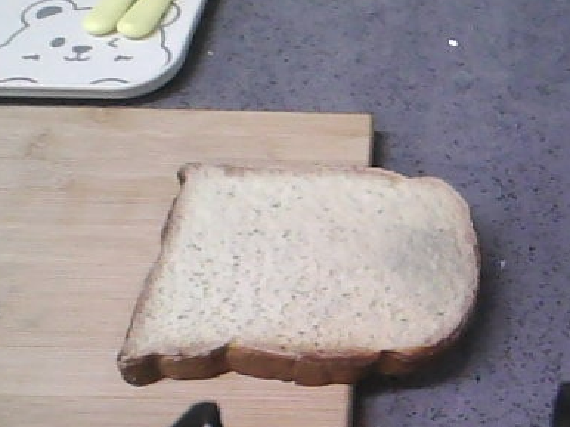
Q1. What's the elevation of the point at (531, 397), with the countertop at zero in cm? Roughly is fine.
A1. 0 cm

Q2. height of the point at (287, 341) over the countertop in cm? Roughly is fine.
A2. 3 cm

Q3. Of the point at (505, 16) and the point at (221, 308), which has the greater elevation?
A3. The point at (221, 308)

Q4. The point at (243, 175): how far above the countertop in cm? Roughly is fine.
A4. 3 cm

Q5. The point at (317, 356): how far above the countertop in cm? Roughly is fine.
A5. 3 cm

